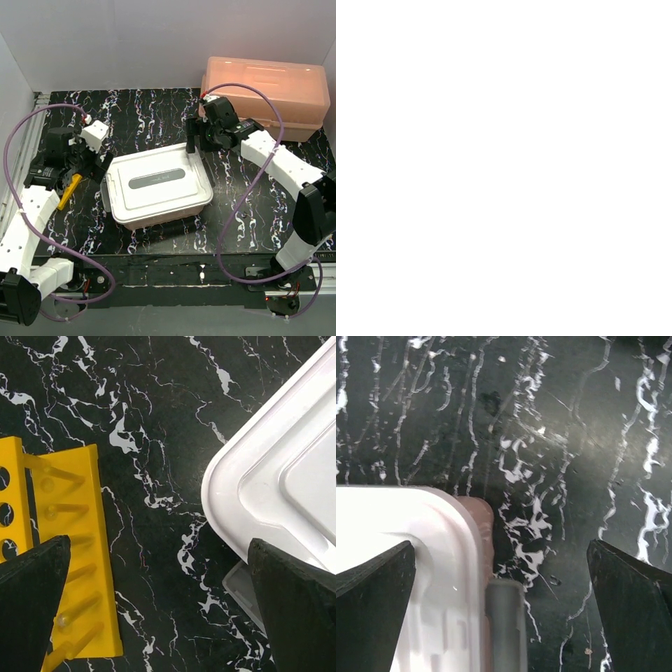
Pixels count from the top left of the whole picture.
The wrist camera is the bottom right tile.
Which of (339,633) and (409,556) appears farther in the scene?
(409,556)

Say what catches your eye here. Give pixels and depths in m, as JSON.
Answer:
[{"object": "grey latch", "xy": [506, 622], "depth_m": 0.174}]

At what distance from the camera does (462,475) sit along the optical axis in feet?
0.965

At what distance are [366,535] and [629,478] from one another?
0.214m

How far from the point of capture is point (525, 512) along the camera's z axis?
0.946ft

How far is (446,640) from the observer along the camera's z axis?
15.6cm

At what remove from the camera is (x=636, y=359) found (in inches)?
9.81

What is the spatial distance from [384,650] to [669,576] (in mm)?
101

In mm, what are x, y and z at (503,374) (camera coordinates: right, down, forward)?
(0, -116, 272)

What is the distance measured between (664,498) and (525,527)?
0.413 feet

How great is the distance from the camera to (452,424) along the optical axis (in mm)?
288

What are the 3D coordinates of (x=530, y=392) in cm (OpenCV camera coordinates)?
(2.3, -9.9, 27.0)

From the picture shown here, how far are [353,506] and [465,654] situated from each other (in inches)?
4.23

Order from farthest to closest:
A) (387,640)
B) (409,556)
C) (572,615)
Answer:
(572,615)
(409,556)
(387,640)

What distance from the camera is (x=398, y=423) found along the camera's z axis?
0.298 meters

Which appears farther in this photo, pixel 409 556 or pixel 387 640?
pixel 409 556

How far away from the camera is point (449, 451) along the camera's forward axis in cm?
29.3

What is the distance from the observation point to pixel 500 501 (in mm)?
291
